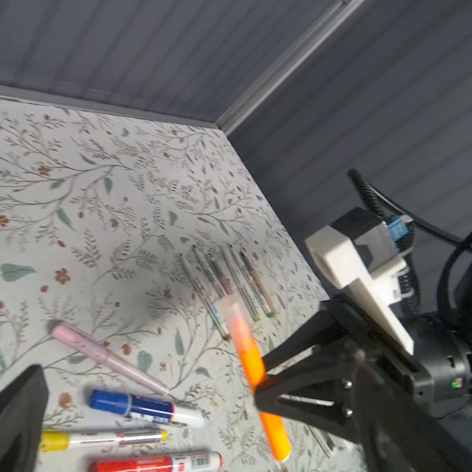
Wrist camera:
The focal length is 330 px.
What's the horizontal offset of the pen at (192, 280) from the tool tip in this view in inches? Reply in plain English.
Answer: It's 0.1 inches left.
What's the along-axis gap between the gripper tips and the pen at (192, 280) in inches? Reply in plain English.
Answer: 12.5 inches along the approach axis.
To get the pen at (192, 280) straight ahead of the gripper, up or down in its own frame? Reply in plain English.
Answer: Move down.
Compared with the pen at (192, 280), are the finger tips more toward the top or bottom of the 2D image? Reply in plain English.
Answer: The finger tips are nearer the bottom of the 2D image than the pen at (192, 280).
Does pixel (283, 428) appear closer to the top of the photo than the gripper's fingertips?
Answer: No.
